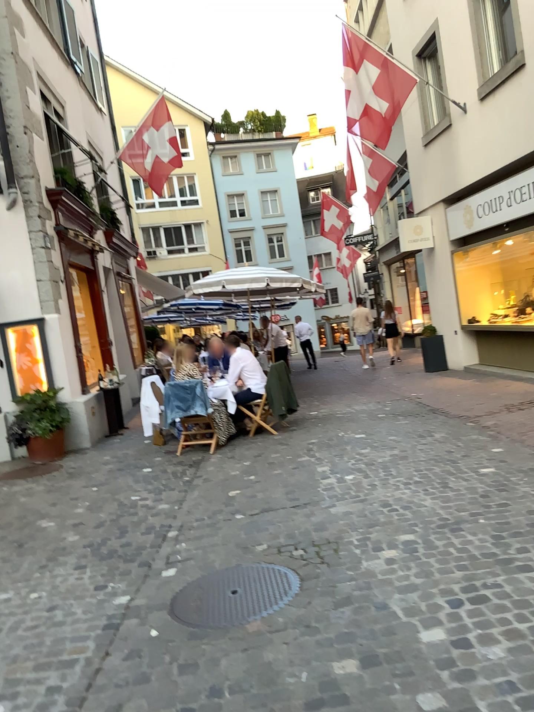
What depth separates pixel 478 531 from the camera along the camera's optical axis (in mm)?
3516

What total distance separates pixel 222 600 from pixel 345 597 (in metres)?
0.66

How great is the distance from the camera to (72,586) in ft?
11.8

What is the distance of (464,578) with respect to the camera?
2.96 m

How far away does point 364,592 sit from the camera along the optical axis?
299cm

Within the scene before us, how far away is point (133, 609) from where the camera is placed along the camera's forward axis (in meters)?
3.24

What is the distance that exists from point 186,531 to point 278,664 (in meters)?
2.00

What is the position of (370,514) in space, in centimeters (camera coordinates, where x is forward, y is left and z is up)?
(406, -71, -114)

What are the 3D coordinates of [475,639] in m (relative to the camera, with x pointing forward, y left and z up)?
(2.44, -0.86, -1.20)

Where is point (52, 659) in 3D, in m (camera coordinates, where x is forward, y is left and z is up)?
(2.81, 1.01, -1.48)

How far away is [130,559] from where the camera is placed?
3951mm

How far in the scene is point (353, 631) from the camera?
8.69 ft

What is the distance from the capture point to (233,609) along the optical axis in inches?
120

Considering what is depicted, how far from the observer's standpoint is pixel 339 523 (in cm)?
402
